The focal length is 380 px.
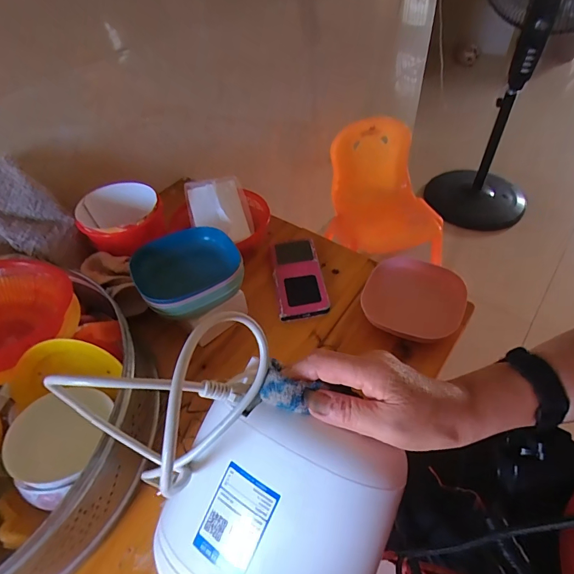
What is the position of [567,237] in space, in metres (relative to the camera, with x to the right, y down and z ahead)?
(1.148, -0.204, 1.535)

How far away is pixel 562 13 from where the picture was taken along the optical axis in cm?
111.5

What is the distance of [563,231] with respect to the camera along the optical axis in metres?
1.533

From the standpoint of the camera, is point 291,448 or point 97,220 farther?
point 97,220

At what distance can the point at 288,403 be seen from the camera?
0.280 m

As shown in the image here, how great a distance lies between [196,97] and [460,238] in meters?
1.138

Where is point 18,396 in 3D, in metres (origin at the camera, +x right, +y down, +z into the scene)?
(-0.312, 0.127, 0.458)

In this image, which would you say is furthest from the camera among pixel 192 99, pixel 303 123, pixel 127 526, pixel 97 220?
pixel 303 123

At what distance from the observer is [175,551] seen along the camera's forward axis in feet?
0.961

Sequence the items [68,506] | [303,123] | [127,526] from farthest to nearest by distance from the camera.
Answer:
[303,123] → [127,526] → [68,506]

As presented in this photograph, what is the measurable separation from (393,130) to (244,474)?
1071mm

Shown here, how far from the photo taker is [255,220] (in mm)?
738

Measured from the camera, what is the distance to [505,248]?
151.5 cm

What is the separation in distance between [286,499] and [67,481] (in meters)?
0.233

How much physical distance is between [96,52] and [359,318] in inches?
23.33

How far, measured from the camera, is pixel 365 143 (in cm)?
110.6

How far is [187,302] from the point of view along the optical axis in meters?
0.497

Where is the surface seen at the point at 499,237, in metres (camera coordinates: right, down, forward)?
(0.845, -0.199, 1.502)

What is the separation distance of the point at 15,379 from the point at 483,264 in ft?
5.101

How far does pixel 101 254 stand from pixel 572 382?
628 mm

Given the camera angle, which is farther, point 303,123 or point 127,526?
point 303,123

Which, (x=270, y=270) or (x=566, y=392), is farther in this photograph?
(x=270, y=270)

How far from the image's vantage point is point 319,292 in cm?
61.1
